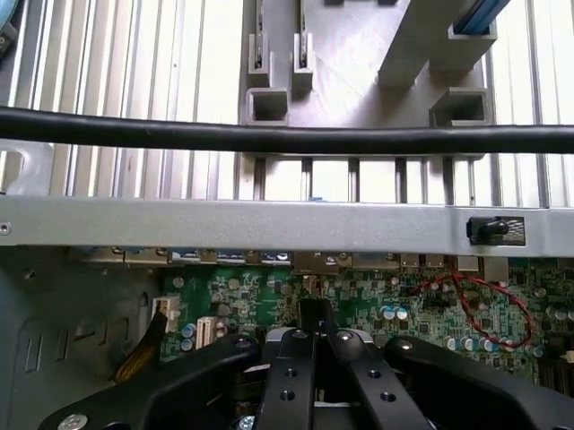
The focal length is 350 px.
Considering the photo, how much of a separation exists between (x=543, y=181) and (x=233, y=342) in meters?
0.306

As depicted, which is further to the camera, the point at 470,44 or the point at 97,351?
the point at 470,44

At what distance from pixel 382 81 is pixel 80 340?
0.282m

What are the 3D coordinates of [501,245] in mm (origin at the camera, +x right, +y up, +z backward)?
(72, -9, -118)

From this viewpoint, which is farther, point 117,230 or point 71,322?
point 71,322

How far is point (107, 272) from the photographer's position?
0.195 metres

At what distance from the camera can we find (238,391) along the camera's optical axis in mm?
103

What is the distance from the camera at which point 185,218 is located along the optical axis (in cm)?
11.5

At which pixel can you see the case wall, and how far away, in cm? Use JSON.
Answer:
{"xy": [269, 223], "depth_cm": 11.6}

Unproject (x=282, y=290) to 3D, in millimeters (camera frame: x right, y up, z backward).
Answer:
(-3, -53, -264)

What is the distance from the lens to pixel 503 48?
1.029 ft

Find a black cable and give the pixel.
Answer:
(287,139)

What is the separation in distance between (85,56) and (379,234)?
317 mm

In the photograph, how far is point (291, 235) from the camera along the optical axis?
116 mm

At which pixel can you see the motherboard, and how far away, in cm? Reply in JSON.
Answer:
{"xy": [385, 290], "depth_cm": 26.2}

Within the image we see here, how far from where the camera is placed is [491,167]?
0.297 m

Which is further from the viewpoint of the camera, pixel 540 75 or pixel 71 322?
pixel 540 75

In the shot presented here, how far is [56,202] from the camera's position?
116mm

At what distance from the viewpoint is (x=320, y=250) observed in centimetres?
11.6

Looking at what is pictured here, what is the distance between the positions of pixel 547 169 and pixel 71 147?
403mm
